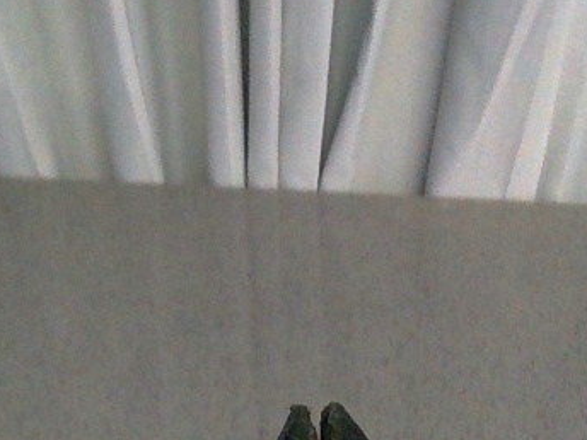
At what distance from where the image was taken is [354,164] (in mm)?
671

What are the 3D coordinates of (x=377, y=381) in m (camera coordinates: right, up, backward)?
(0.055, -0.106, -0.444)

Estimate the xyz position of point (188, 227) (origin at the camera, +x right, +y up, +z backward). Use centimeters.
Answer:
(-9.8, -0.8, -62.8)

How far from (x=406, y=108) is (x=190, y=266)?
0.252 m

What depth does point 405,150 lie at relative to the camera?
2.206 feet

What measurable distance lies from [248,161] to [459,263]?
0.781ft

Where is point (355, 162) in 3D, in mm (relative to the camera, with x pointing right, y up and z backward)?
(60, 55, -670)

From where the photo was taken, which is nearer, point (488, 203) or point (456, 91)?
point (456, 91)

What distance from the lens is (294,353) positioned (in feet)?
1.537

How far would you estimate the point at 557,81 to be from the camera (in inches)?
23.27

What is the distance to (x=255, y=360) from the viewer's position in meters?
0.463

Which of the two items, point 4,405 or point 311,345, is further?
point 311,345

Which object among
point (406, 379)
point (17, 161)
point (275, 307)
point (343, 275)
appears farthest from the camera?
point (17, 161)

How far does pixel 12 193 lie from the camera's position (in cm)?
69.5

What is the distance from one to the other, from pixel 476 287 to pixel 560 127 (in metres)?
0.186

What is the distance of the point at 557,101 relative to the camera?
60.9cm

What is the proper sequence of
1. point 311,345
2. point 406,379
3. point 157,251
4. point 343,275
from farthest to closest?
point 157,251 > point 343,275 > point 311,345 > point 406,379

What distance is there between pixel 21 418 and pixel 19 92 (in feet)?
1.262

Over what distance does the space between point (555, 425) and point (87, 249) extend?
0.401 m

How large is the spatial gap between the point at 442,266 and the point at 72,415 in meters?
0.312

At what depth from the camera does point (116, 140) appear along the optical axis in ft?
2.285

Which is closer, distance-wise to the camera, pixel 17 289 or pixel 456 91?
pixel 17 289

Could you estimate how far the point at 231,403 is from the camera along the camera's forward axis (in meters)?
0.426
